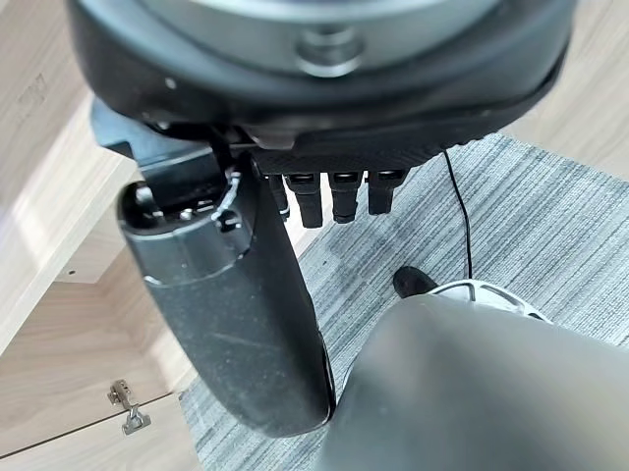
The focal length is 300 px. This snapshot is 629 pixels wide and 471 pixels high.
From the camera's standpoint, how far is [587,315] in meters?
0.49

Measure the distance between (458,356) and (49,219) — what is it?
1.117 feet

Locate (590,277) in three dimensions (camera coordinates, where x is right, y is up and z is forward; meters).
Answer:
(0.470, -0.055, 0.500)

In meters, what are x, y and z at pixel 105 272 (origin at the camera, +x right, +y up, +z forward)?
(-0.487, -0.064, 0.693)

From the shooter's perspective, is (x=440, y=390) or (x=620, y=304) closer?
(x=440, y=390)

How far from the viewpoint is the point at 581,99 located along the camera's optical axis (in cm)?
52.5

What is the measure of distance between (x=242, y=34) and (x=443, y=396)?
0.10 metres

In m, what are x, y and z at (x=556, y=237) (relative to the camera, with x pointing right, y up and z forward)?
(0.430, 0.012, 0.522)

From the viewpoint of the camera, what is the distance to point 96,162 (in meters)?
0.26

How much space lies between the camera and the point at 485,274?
1.797 feet

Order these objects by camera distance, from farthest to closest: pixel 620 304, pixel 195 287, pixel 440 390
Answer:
pixel 620 304 > pixel 440 390 > pixel 195 287

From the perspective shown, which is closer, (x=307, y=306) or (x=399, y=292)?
(x=307, y=306)

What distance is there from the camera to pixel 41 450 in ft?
1.31

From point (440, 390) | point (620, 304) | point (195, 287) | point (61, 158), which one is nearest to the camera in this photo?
point (195, 287)

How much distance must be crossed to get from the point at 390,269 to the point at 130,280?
589mm

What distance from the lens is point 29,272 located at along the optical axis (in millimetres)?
267

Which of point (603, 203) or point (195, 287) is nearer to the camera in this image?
point (195, 287)

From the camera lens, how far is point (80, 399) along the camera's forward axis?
0.49 m

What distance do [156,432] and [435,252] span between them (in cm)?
63.8

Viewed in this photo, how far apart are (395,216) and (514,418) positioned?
0.55 metres

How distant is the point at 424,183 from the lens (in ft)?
1.99

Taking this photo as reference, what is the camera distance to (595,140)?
51.4 cm

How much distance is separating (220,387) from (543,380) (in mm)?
80
